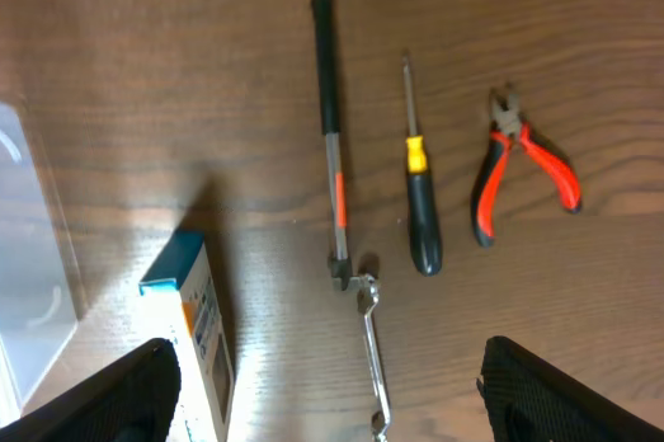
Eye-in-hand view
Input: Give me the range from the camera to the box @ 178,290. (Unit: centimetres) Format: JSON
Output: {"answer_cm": 21.7}
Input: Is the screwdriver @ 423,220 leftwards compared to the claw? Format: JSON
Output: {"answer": false}
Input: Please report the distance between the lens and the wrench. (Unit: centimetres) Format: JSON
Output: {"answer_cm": 30.0}
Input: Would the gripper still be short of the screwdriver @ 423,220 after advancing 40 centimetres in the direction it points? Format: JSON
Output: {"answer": false}
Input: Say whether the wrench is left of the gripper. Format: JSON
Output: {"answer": false}
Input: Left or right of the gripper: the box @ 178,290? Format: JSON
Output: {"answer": "left"}
